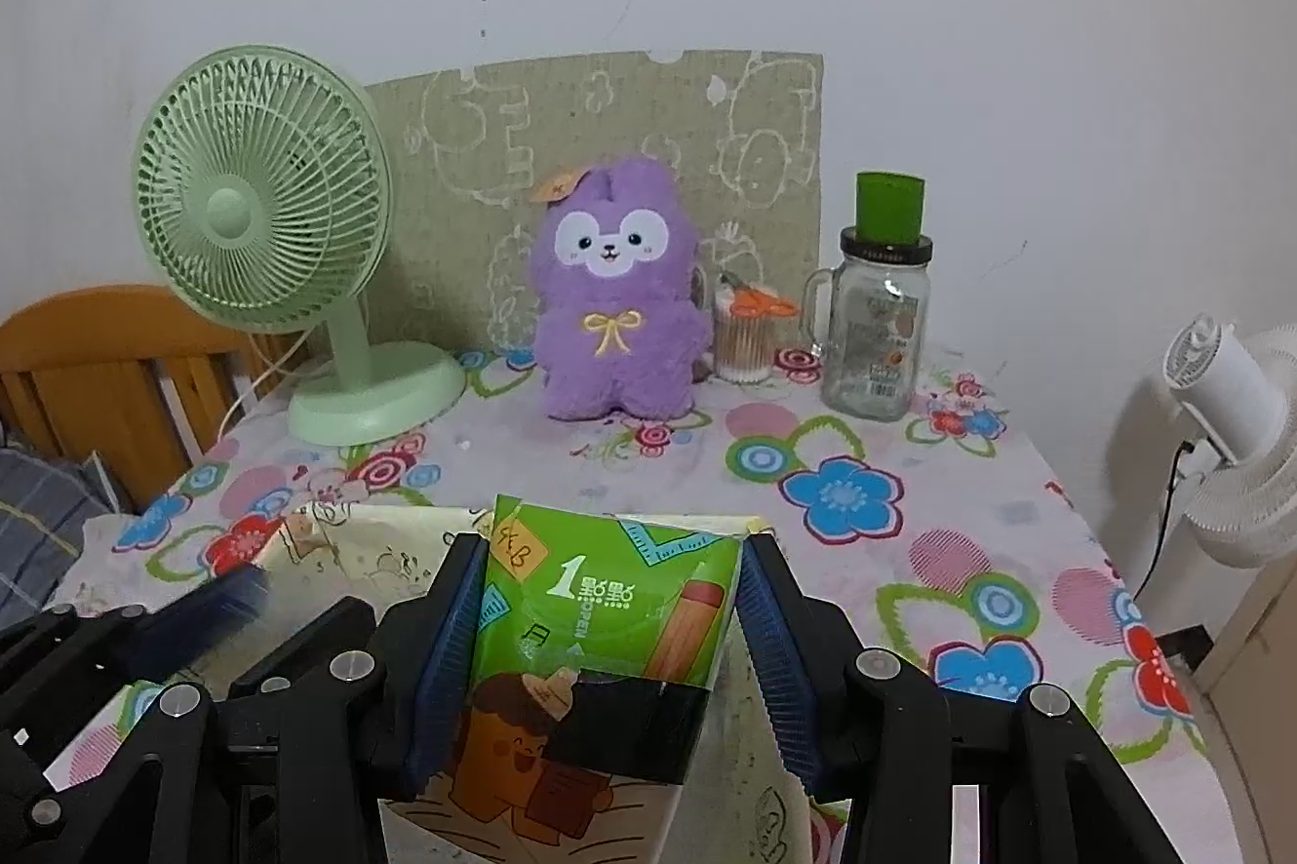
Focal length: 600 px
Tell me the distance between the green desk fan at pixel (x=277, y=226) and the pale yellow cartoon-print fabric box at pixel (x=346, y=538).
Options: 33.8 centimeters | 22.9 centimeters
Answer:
22.9 centimeters
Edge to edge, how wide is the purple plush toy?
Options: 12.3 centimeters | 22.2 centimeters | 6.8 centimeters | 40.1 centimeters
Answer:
12.3 centimeters
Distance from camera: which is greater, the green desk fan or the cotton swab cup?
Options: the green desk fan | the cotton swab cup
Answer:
the cotton swab cup
